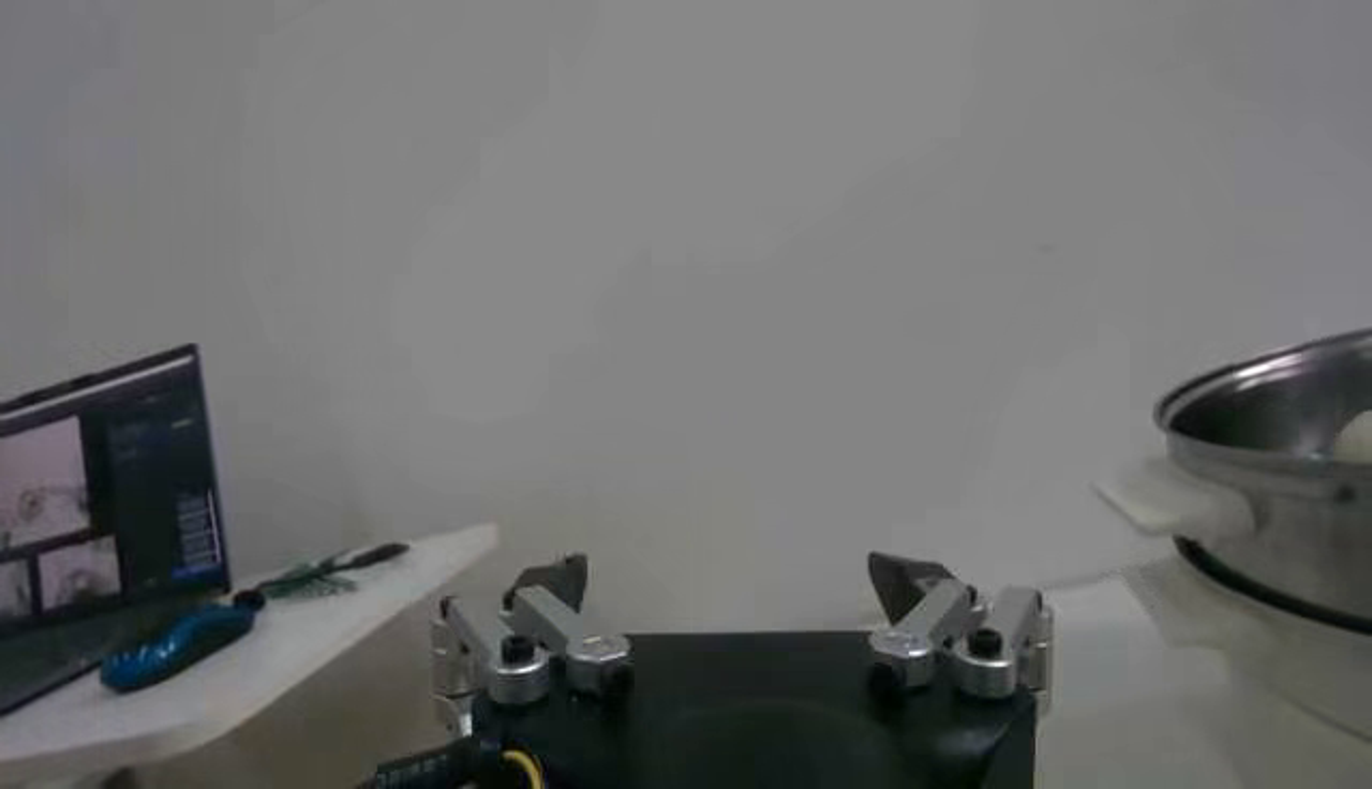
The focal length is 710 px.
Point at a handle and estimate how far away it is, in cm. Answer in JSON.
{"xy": [1169, 502], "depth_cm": 33.6}
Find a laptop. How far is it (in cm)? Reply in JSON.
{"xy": [112, 526], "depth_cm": 70.3}
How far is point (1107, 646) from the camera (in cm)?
56.5
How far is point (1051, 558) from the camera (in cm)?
69.2
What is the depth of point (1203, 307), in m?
0.634
